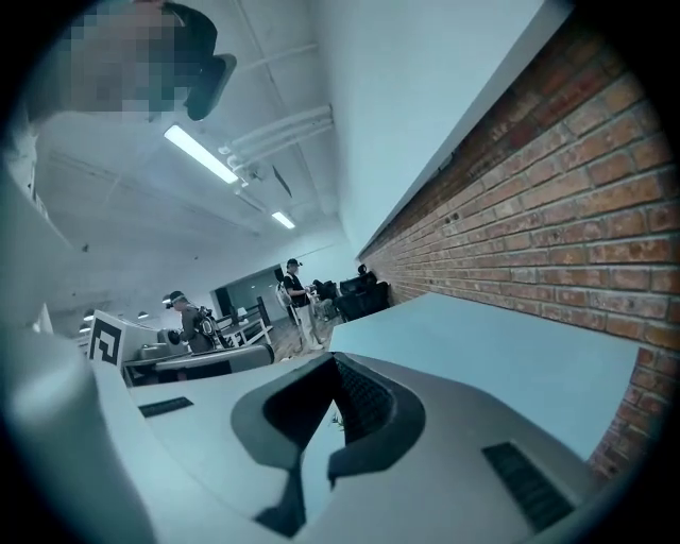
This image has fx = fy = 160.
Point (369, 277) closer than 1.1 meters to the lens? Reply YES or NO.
NO
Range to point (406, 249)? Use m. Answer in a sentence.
The depth is 1.36 meters.
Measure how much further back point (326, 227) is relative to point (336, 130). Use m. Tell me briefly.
By about 3.50 meters.
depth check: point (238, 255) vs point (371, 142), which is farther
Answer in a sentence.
That would be point (238, 255).
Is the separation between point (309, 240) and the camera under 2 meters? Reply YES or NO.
NO
